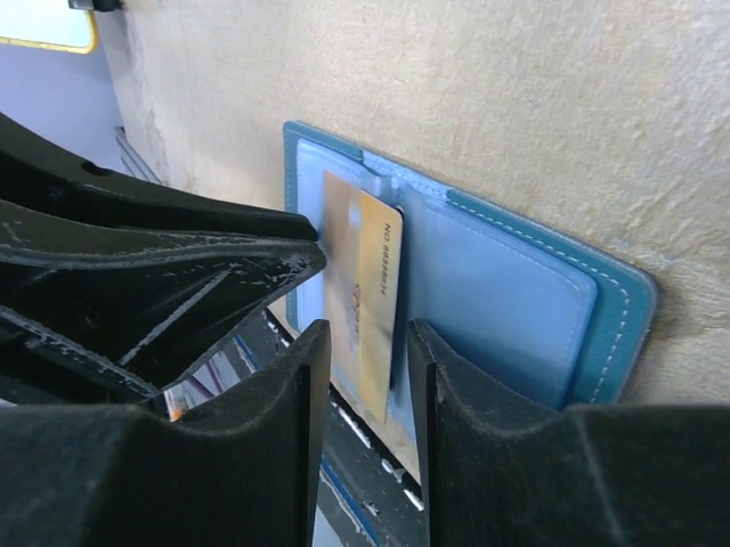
Query: How big is the sideways gap from the hand to the gold credit card at pixel [363, 228], and which way? [cm]
Result: left: 0.2 cm
Query: What's the distance from the claw tips to the blue bifold card holder at pixel [543, 310]? [cm]
Result: 6.3 cm
